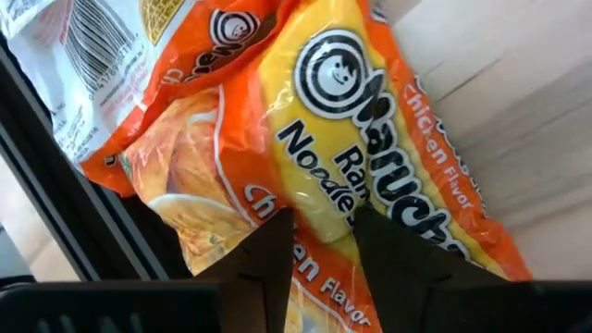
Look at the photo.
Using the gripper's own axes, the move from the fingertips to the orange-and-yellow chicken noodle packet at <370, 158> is 11 millimetres right, 28 millimetres up and 11 millimetres back.
